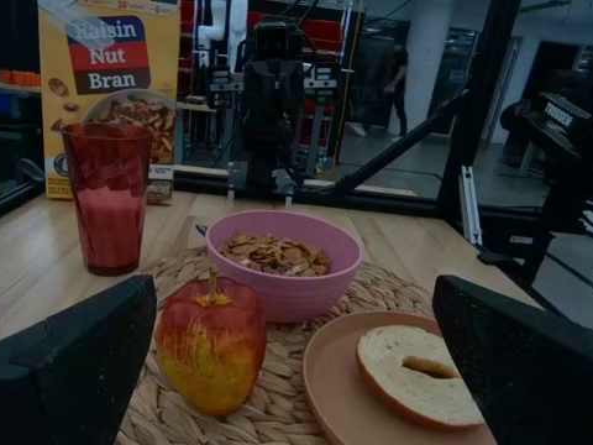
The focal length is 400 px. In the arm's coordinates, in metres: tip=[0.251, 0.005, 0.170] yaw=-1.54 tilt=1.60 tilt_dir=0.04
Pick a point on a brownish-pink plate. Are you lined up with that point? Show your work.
Brownish-pink plate: at (357, 420)
Spot straight below the gripper: below the image
Error right in the image ≈ 0.074 m
Error up in the image ≈ 0.130 m
Image right, in the arm's axes = (cos(yaw), sin(yaw)) = (cos(-1.54), sin(-1.54)) = (0.031, -1.000)
Image up, in the arm's axes = (-sin(yaw), cos(yaw)) = (1.000, 0.031)
Move = error right · image right + error up · image up = 0.074 · (0.031, -1.000) + 0.130 · (1.000, 0.031) = (0.132, -0.070) m
Goal = tip + move = (0.251, 0.005) + (0.132, -0.070) = (0.383, -0.065) m
Distance to move = √(0.132² + (-0.070)²) = 0.149 m
Lined up (within 0.02 m)? 0.149 ≥ 0.02, so no
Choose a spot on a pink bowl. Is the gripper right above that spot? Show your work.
Pink bowl: at (297, 297)
Spot straight below the gripper: below the image
Error right in the image ≈ 0.026 m
Error up in the image ≈ 0.199 m
Image right, in the arm's axes = (cos(yaw), sin(yaw)) = (cos(-1.54), sin(-1.54)) = (0.031, -1.000)
Image up, in the arm's axes = (-sin(yaw), cos(yaw)) = (1.000, 0.031)
Move = error right · image right + error up · image up = 0.026 · (0.031, -1.000) + 0.199 · (1.000, 0.031) = (0.200, -0.020) m
Goal = tip + move = (0.251, 0.005) + (0.200, -0.020) = (0.451, -0.015) m
Distance to move = √(0.200² + (-0.020)²) = 0.201 m
Lined up (within 0.02 m)? 0.201 ≥ 0.02, so no
